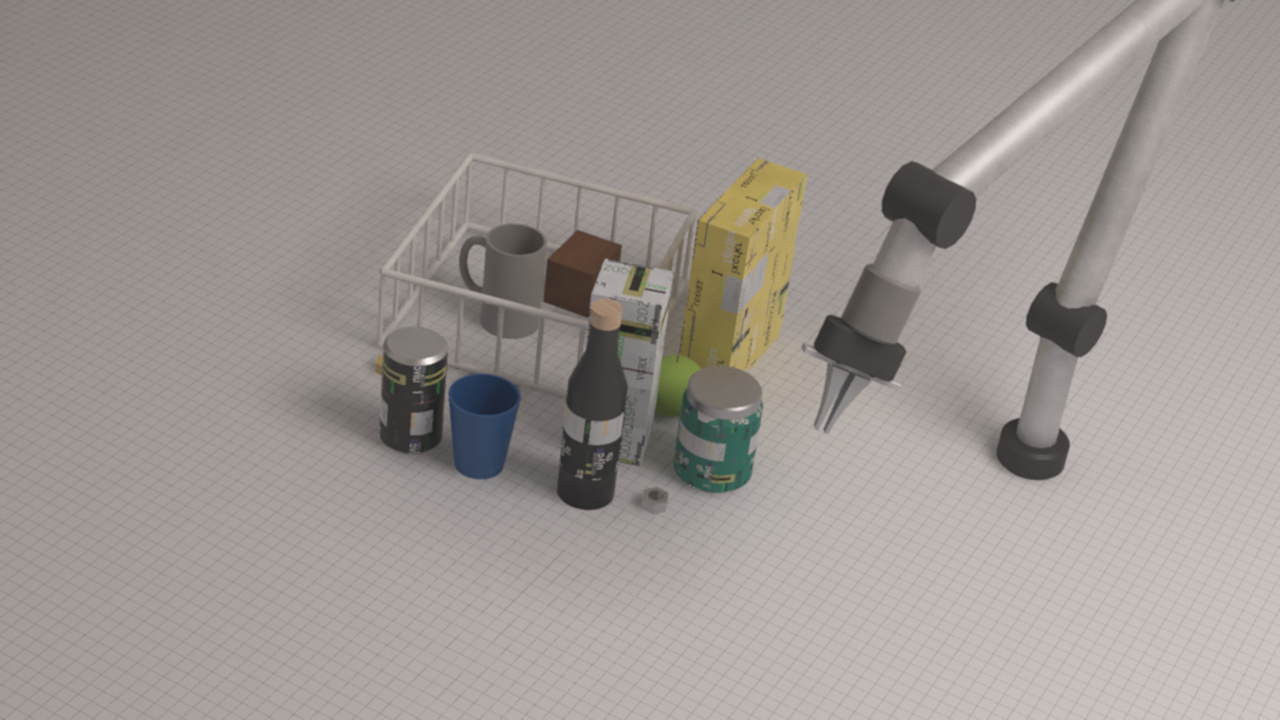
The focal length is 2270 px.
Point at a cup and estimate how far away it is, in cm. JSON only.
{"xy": [482, 423], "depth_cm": 228.5}
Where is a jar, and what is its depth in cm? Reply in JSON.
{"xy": [718, 429], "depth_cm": 230.7}
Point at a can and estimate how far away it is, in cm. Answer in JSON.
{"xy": [413, 390], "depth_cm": 230.9}
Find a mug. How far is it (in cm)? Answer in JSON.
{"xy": [509, 276], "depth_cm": 250.0}
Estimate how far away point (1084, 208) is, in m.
2.92
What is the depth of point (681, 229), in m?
2.58
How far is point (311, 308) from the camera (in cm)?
255.7
